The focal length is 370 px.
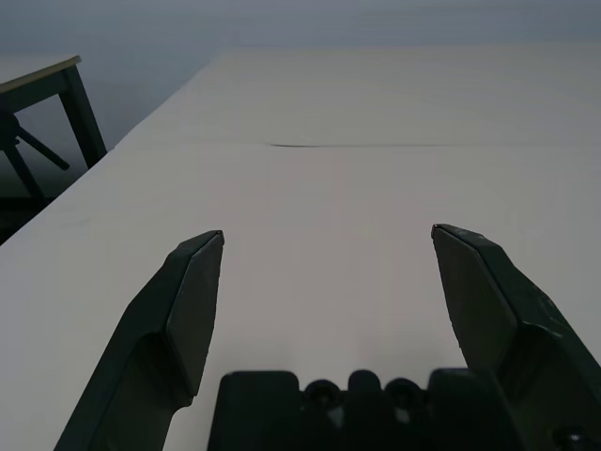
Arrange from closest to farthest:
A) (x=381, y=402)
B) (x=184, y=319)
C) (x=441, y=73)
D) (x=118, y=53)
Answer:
(x=381, y=402), (x=184, y=319), (x=441, y=73), (x=118, y=53)

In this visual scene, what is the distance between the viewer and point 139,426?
0.074 meters

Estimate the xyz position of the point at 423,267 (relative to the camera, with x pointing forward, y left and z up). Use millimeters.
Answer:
(243, -80, -26)

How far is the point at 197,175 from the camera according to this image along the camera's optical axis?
360 mm

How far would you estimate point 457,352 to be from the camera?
19.0 cm

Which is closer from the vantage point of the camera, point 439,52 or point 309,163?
point 309,163

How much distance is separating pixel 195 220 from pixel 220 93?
0.368 m

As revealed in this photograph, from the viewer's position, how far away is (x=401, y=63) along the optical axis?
72.0 cm

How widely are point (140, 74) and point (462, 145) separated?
3.265ft

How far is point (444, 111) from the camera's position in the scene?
0.487 m

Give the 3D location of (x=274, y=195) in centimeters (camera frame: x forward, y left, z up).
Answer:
(32.4, 2.3, 2.8)

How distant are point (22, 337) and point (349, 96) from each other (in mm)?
494

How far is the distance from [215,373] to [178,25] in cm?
100.9

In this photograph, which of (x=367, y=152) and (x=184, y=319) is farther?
(x=367, y=152)

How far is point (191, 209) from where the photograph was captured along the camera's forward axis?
309 millimetres

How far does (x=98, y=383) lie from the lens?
0.068 m

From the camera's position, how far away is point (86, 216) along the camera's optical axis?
305 mm

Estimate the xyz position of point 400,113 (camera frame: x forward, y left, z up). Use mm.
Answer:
(487, -131, 151)

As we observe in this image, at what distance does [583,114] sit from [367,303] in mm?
438

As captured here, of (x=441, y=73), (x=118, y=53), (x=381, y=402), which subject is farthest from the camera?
(x=118, y=53)

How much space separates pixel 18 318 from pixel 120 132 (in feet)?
3.902

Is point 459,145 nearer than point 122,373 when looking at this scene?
No

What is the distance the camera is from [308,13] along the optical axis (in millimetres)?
822
